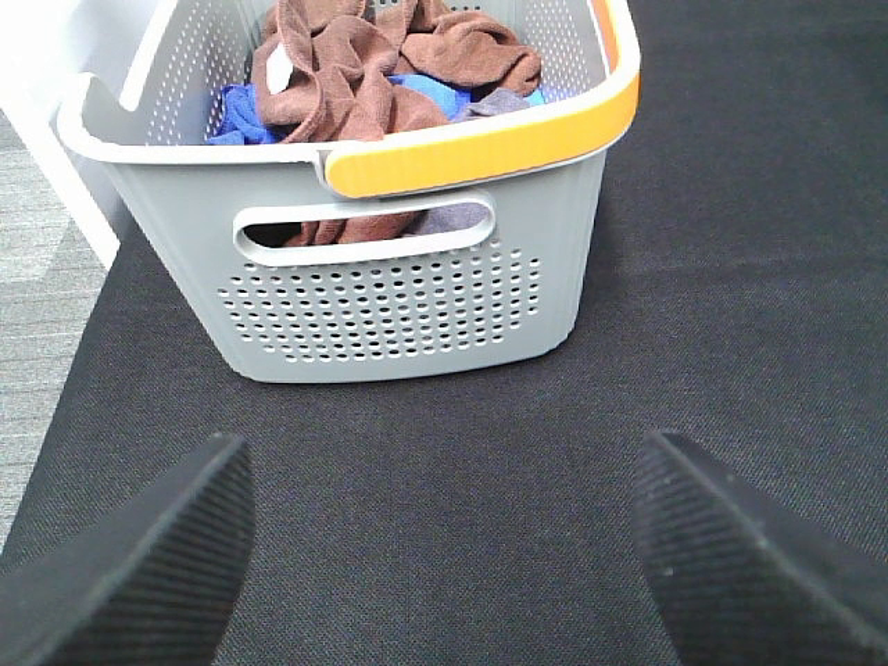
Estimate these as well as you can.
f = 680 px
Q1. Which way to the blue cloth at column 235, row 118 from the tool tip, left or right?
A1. left

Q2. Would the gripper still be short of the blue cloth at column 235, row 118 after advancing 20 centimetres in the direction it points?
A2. Yes

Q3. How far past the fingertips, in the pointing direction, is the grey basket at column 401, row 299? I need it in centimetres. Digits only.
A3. 23.4

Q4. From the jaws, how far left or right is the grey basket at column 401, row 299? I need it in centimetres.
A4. left: 1.7

